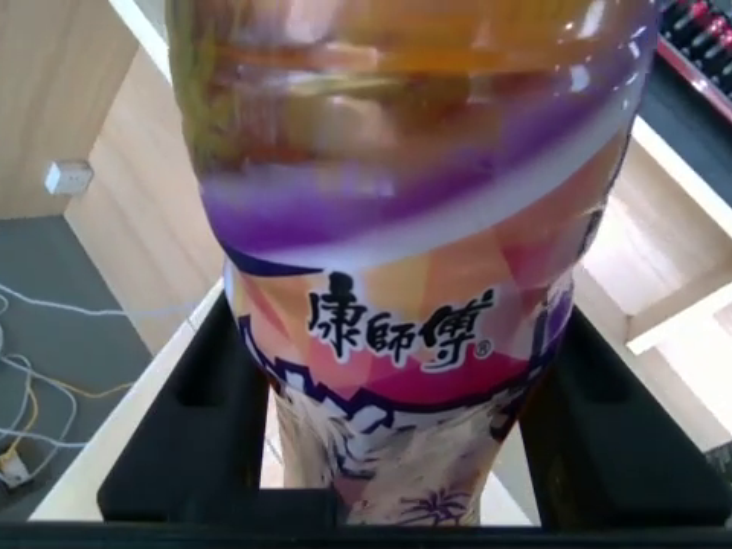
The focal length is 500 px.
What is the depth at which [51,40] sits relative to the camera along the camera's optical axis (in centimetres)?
96.5

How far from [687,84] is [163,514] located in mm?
655

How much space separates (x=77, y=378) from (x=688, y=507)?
128.9cm

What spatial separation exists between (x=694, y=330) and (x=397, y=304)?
28.58 inches

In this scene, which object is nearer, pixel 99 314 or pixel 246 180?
pixel 246 180

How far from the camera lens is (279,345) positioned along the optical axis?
0.253ft

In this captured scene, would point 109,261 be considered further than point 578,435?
Yes

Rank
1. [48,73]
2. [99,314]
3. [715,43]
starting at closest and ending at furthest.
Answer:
[715,43], [48,73], [99,314]

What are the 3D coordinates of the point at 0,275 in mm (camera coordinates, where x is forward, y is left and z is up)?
(1169, 868, -2)

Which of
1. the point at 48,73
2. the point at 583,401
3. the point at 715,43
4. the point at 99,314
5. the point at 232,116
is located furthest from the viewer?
the point at 99,314

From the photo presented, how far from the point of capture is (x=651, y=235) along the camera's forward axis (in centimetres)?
67.3

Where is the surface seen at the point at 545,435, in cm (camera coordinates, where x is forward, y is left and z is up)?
(9.1, -3.2, -2.9)

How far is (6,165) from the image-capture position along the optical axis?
112.7 centimetres

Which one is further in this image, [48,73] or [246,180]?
[48,73]

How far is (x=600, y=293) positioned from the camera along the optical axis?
703 mm

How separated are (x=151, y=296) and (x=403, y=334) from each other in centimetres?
129.0

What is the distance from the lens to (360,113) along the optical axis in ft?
0.18

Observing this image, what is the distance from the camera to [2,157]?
1.10 metres

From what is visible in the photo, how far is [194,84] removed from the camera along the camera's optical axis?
0.210ft

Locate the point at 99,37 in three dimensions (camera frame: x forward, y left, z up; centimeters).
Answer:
(102.3, 55.0, 49.1)

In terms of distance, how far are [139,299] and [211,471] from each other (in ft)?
4.34

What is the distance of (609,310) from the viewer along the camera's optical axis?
0.68 m

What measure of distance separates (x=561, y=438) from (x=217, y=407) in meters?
0.06
